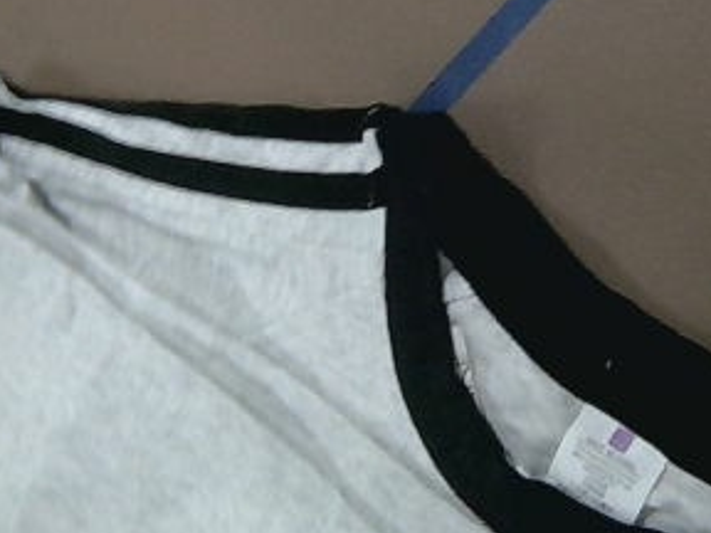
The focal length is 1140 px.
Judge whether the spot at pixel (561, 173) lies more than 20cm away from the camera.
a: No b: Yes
b: Yes
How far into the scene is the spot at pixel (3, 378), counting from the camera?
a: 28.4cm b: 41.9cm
b: 41.9cm
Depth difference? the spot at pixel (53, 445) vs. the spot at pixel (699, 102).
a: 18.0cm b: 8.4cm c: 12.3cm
c: 12.3cm
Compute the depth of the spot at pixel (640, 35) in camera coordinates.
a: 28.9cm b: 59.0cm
a: 28.9cm
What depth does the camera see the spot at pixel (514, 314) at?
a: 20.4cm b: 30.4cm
b: 30.4cm
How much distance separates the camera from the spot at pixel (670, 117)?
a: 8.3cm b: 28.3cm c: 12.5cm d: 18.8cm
b: 28.3cm
